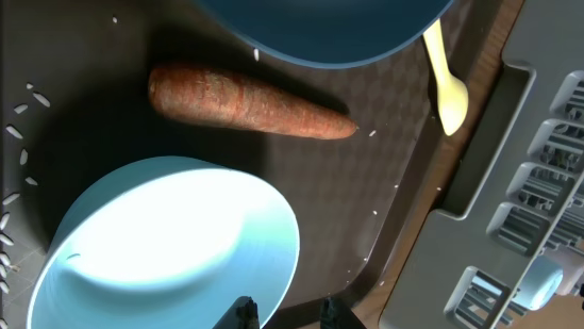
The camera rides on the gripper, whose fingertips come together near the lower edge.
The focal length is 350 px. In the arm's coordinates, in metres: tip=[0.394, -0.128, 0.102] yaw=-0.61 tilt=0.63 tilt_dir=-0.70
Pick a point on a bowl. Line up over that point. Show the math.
Bowl: pixel (174, 243)
Where the gripper would land: (157, 173)
Gap right in the picture ≈ 0.002 m
Gap up in the picture ≈ -0.044 m
Picture right, in the arm's axes = (cos(yaw), sin(yaw)) = (cos(-0.61), sin(-0.61)) = (0.820, -0.573)
Picture up, in the arm's axes = (-sin(yaw), cos(yaw)) = (0.573, 0.820)
Move = gap right · picture right + gap up · picture up = 0.002 · (0.820, -0.573) + (-0.044) · (0.573, 0.820) = (-0.024, -0.037) m
Goal = tip + move = (0.394, -0.128) + (-0.024, -0.037) = (0.370, -0.165) m
Length of the move = √((-0.024)² + (-0.037)²) = 0.044 m
Lined up before moving (within 0.02 m)? 0.044 ≥ 0.02, so no
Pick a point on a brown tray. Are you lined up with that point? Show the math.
Brown tray: pixel (52, 44)
Where the gripper would land: (157, 173)
Gap right in the picture ≈ -0.029 m
Gap up in the picture ≈ 0.060 m
Picture right, in the arm's axes = (cos(yaw), sin(yaw)) = (cos(-0.61), sin(-0.61)) = (0.820, -0.573)
Picture up, in the arm's axes = (-sin(yaw), cos(yaw)) = (0.573, 0.820)
Move = gap right · picture right + gap up · picture up = -0.029 · (0.820, -0.573) + 0.060 · (0.573, 0.820) = (0.011, 0.066) m
Goal = tip + move = (0.394, -0.128) + (0.011, 0.066) = (0.405, -0.062) m
Length of the move = √(0.011² + 0.066²) = 0.067 m
Lined up (within 0.02 m)? 0.067 ≥ 0.02, so no
